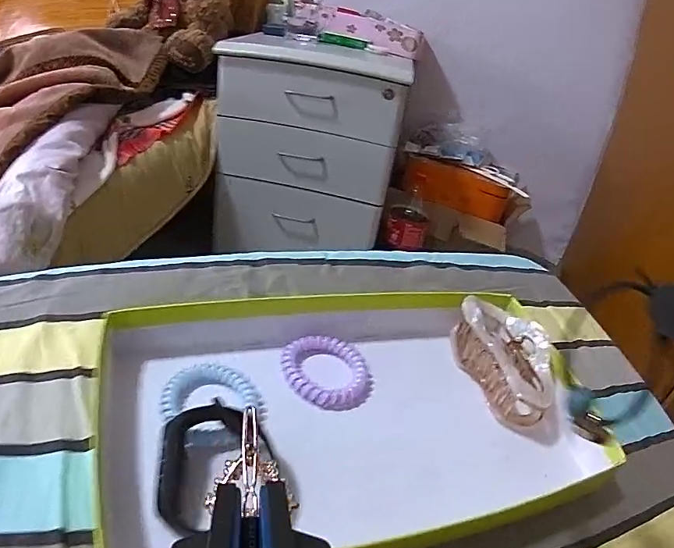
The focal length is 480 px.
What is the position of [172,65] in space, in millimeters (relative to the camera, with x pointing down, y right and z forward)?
(-494, -348, 989)

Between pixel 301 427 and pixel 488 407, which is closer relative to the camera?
pixel 301 427

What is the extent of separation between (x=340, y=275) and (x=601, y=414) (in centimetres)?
22.5

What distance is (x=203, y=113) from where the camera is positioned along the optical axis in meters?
1.004

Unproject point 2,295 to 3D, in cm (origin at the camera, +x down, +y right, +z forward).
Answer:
(0.5, -23.5, 28.2)

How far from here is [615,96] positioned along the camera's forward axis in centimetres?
121.1

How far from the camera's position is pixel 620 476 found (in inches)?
10.28

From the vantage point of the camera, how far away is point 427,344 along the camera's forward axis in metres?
0.321

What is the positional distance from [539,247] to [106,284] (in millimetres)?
1459

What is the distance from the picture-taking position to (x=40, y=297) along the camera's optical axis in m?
0.287

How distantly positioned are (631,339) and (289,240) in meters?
0.814

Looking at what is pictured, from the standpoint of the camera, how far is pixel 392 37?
1.119 meters

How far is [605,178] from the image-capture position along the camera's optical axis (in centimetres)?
123.1

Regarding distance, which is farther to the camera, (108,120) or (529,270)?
(108,120)

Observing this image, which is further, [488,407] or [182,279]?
[182,279]

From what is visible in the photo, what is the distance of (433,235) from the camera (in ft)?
4.155

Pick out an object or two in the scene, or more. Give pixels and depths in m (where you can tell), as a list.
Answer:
- purple coil hair tie [325,371]
- black band [177,468]
- green-rimmed white tray [489,523]: 0.197 m
- blue coil hair tie [177,386]

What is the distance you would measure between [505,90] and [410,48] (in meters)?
0.345
